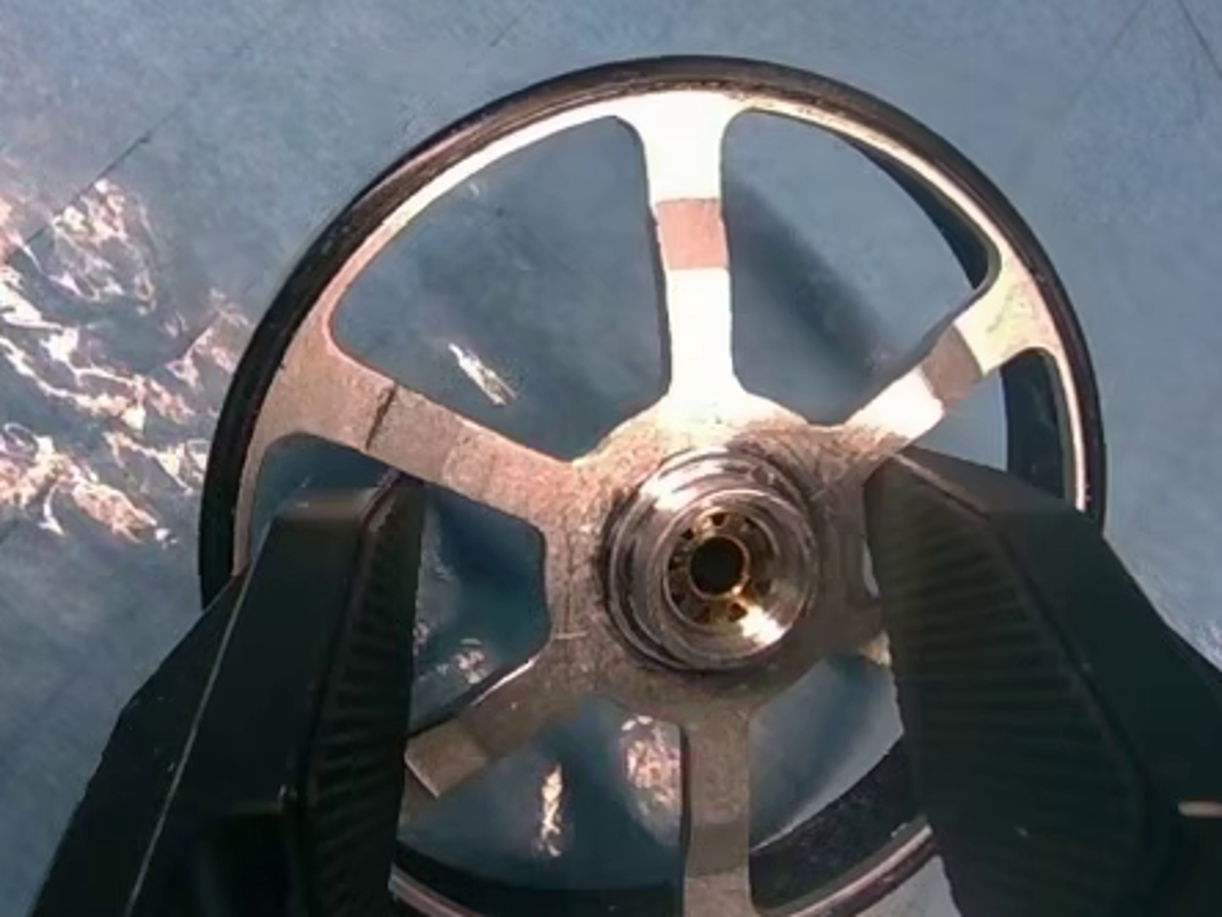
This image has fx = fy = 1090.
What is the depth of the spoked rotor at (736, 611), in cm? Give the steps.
Actual span: about 8.3 cm
Edges: (449, 127), (897, 883)
Span in pixels = sqrt((897 - 449)^2 + (883 - 127)^2) = 879 px
Depth = focal length * actual span / span in pixels = 1090 * 8.3 / 879 = 10.3 cm
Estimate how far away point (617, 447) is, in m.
0.094
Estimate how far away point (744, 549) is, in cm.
9.5
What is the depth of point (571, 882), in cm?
11.8
